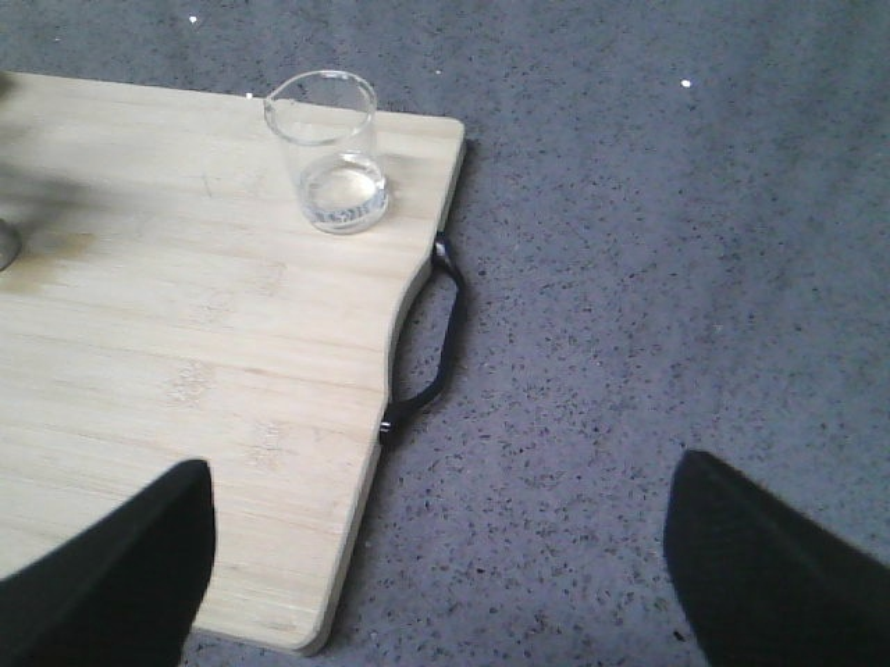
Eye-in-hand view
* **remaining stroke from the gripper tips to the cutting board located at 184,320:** 7.5 inches
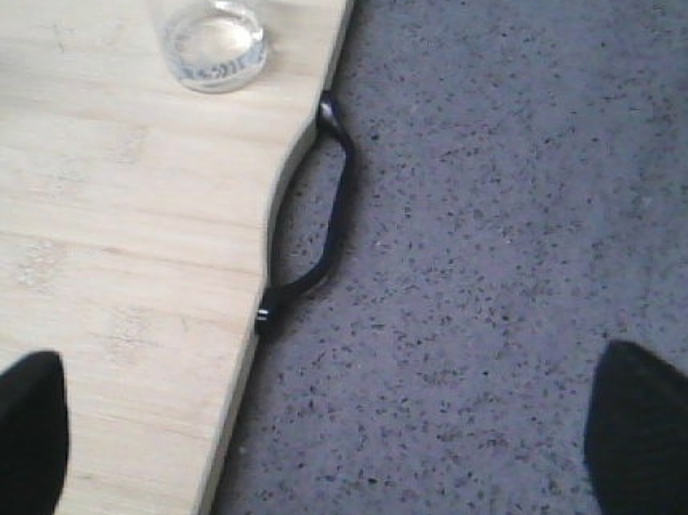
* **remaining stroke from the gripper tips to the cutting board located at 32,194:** 7.5 inches
